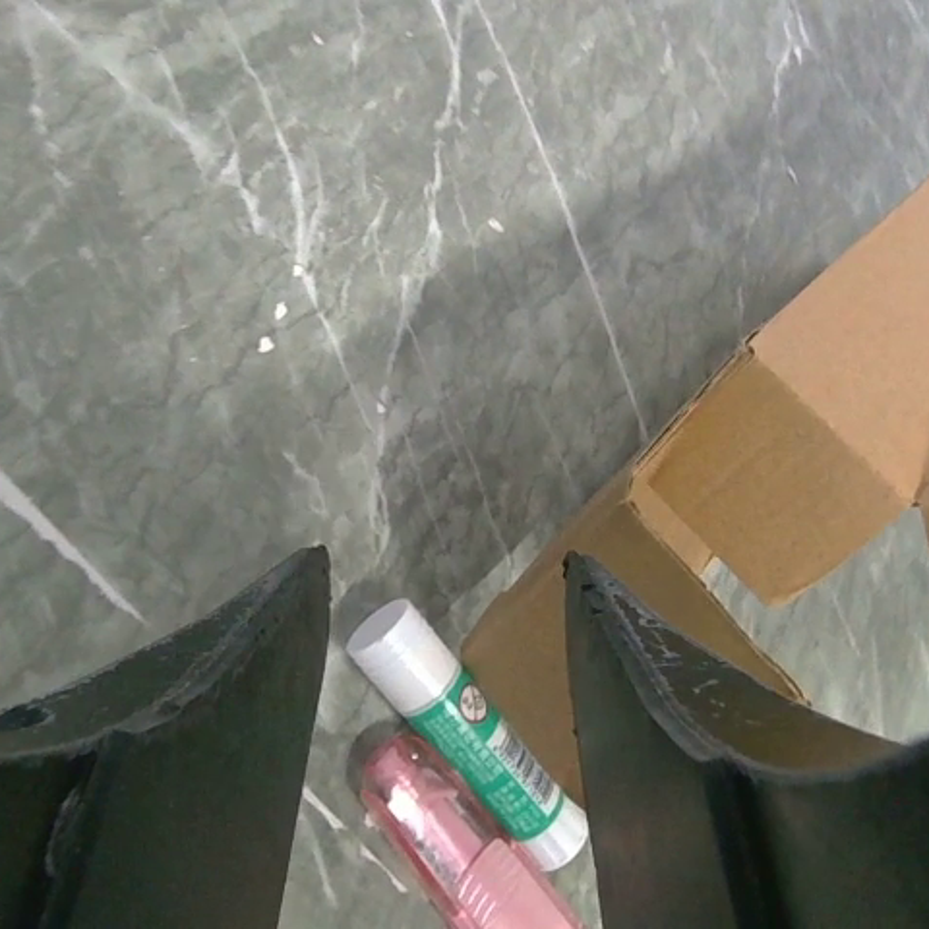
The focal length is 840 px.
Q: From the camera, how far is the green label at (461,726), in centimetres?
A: about 20.6cm
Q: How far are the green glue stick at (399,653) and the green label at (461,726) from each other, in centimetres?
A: about 2.5cm
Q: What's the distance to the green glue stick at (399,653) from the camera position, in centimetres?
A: about 20.1cm
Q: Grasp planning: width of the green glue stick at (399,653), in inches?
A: about 0.7in
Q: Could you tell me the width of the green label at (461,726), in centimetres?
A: about 1.7cm
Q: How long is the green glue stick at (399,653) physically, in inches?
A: about 3.3in
